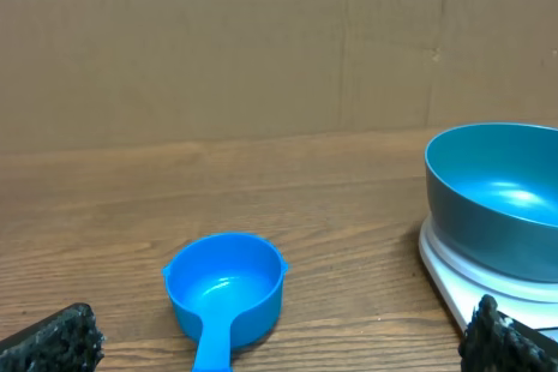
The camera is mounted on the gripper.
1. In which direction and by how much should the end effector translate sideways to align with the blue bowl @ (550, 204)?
24 cm to the right
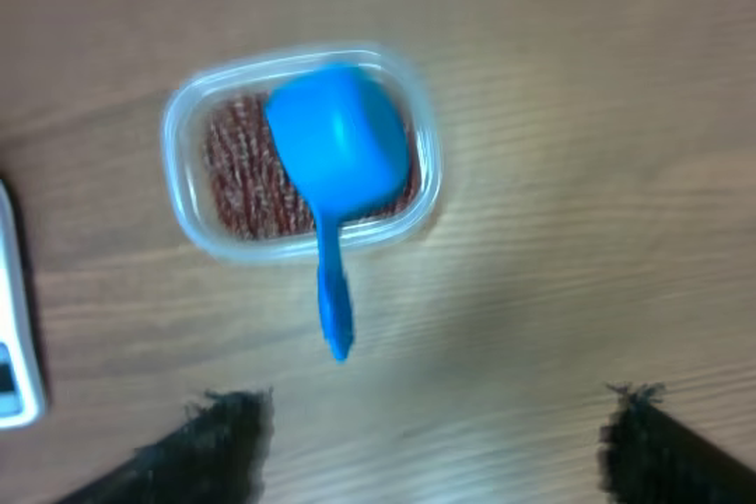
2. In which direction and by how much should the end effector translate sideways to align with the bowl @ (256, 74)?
11 cm to the left
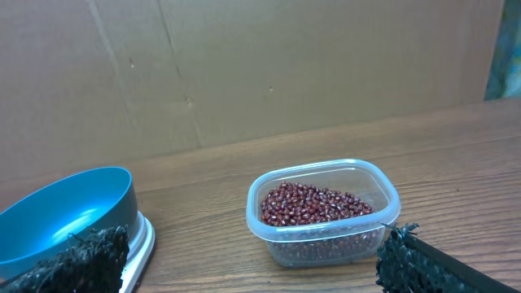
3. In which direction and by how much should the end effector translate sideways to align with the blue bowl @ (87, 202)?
26 cm to the left
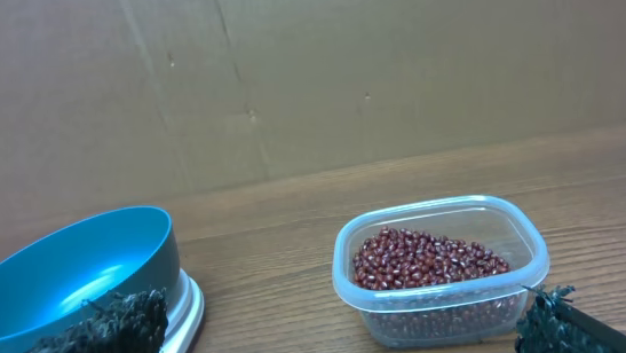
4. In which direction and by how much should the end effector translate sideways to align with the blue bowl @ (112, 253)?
25 cm to the left
